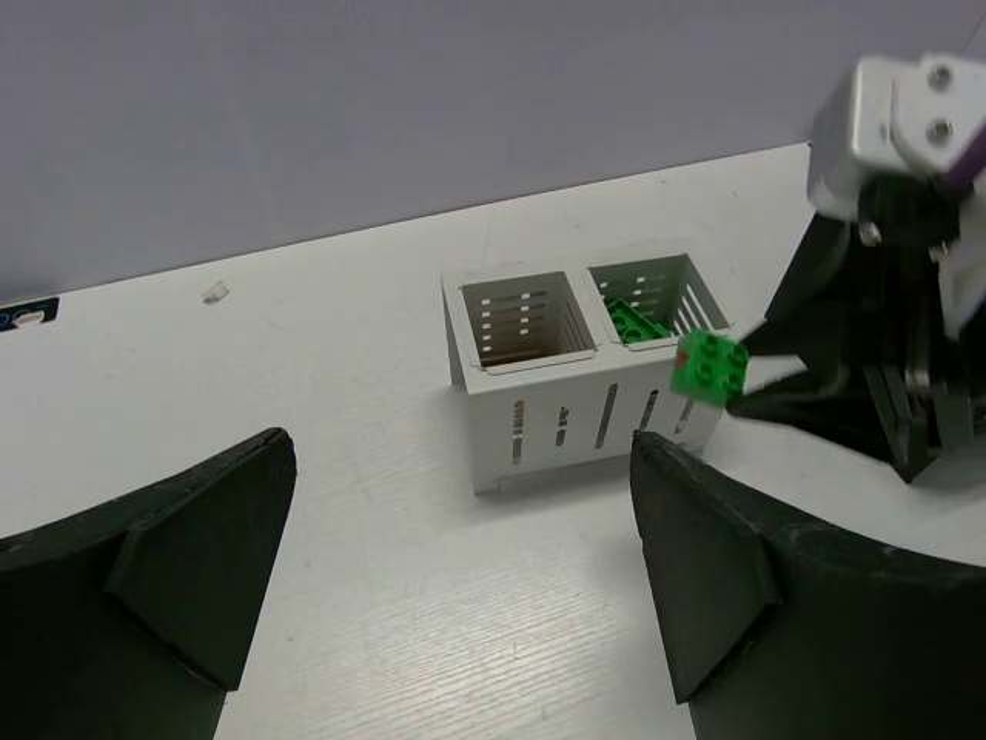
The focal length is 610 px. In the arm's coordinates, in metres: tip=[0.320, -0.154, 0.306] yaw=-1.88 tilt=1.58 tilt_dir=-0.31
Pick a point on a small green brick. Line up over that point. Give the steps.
Small green brick: pixel (710, 366)
Going straight down, the gripper lands at: (471, 705)
Gap right in the picture ≈ 0.121 m
Gap up in the picture ≈ 0.117 m
Picture right, in the arm's axes = (cos(yaw), sin(yaw)) = (cos(-1.88), sin(-1.88)) = (-0.304, -0.953)
Picture up, in the arm's axes = (-sin(yaw), cos(yaw)) = (0.953, -0.304)
Move = gap right × picture right + gap up × picture up = 0.121 × (-0.304, -0.953) + 0.117 × (0.953, -0.304) = (0.075, -0.151) m
New position = tip + move = (0.320, -0.154) + (0.075, -0.151) = (0.395, -0.305) m
Distance to move = √(0.075² + (-0.151)²) = 0.169 m
Already lined up (within 0.02 m)? 0.169 ≥ 0.02, so no
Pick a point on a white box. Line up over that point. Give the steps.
White box: pixel (560, 393)
Going straight down, the gripper lands at: (471, 705)
Gap right in the picture ≈ 0.054 m
Gap up in the picture ≈ 0.153 m
Picture right, in the arm's axes = (cos(yaw), sin(yaw)) = (cos(-1.88), sin(-1.88)) = (-0.304, -0.953)
Picture up, in the arm's axes = (-sin(yaw), cos(yaw)) = (0.953, -0.304)
Move = gap right × picture right + gap up × picture up = 0.054 × (-0.304, -0.953) + 0.153 × (0.953, -0.304) = (0.129, -0.098) m
New position = tip + move = (0.320, -0.154) + (0.129, -0.098) = (0.449, -0.252) m
Distance to move = √(0.129² + (-0.098)²) = 0.162 m
Already lined up (within 0.02 m)? 0.162 ≥ 0.02, so no
